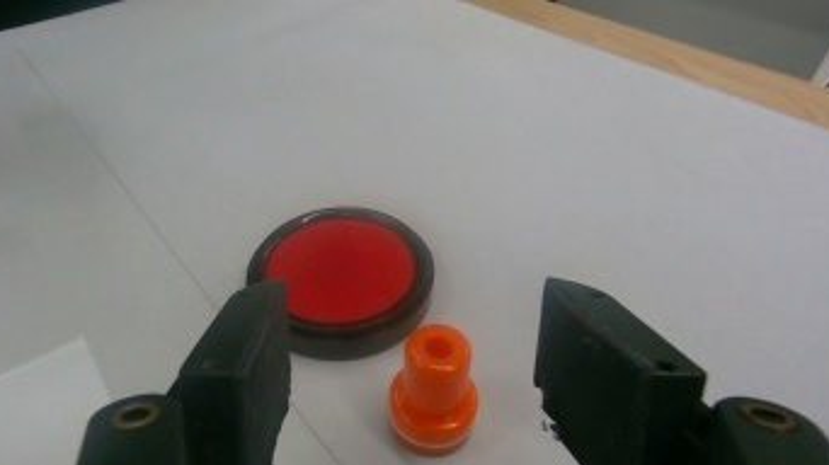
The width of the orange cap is 2.4 cm.
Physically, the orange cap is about 3.8 cm in length.
